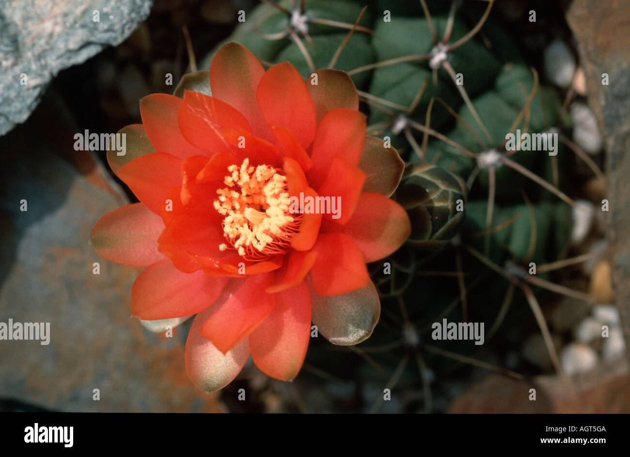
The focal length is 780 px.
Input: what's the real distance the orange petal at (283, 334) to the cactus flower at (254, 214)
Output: About 0.019 m.
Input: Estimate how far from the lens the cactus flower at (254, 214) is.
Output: About 0.120 m.
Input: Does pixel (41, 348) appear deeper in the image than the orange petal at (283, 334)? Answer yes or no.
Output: Yes.
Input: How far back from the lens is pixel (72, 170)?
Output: About 0.170 m.
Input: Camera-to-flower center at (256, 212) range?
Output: About 0.121 m.
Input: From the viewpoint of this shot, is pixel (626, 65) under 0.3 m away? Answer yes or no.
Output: Yes.
